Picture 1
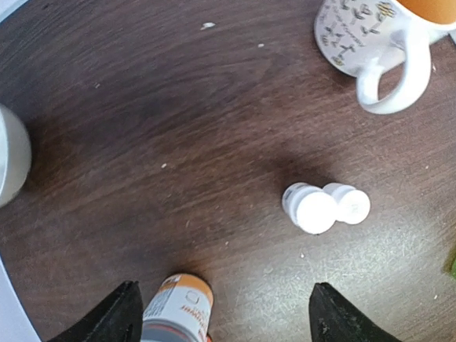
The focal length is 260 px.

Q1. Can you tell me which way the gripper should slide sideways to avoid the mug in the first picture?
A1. left

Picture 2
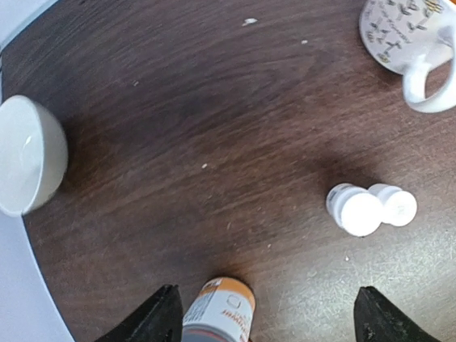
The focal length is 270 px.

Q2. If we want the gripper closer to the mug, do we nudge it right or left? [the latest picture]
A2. right

